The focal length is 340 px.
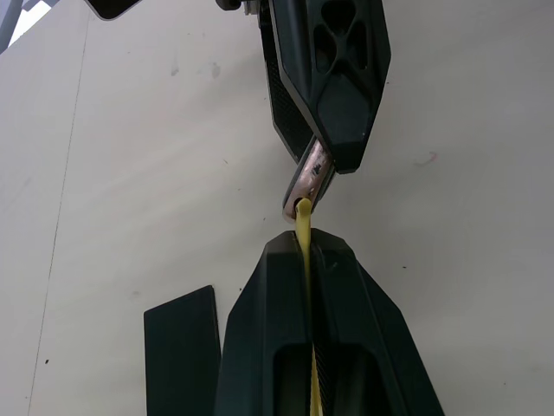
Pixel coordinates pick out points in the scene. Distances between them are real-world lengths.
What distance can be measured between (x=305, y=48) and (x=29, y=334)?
12.48 inches

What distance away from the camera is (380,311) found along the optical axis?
0.067m

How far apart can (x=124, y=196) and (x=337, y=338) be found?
10.15 inches

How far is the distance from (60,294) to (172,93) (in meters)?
0.191

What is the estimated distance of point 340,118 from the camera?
86 mm

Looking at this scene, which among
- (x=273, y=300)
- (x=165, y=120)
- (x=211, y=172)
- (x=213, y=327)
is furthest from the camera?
(x=165, y=120)

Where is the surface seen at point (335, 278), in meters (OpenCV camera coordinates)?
(0.013, 0.015, 0.071)

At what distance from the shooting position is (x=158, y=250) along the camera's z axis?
235mm

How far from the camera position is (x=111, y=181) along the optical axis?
0.972ft

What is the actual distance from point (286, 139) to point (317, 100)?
46mm

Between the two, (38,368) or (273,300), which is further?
(38,368)

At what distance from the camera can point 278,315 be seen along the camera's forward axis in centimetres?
6.4

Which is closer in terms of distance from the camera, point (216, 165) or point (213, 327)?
point (213, 327)

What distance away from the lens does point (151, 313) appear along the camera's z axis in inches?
8.45

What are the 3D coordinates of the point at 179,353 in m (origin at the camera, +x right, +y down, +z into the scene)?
(-0.054, 0.083, 0.192)

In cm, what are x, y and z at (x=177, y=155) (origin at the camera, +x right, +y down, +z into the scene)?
(-7.5, -3.9, 26.3)

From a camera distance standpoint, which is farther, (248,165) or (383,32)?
(248,165)

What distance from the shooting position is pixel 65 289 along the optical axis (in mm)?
274

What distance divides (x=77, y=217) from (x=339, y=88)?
294mm

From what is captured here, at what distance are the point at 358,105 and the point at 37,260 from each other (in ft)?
1.106

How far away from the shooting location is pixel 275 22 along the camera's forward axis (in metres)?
0.088

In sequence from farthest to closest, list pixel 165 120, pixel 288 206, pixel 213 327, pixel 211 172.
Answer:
pixel 165 120 → pixel 211 172 → pixel 213 327 → pixel 288 206

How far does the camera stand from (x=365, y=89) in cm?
8.5
